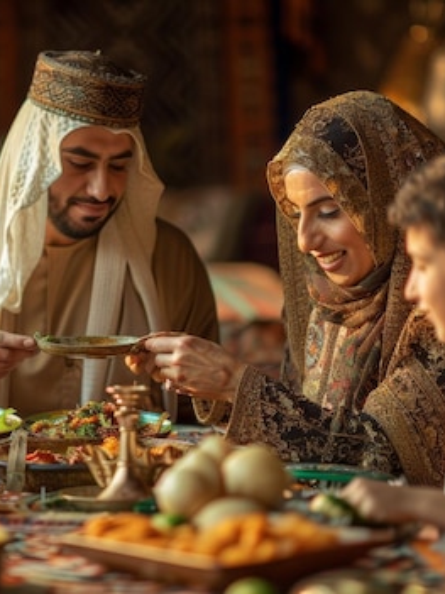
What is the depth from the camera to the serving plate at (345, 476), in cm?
297.5
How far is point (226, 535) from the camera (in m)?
2.283
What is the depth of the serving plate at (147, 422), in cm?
363.9
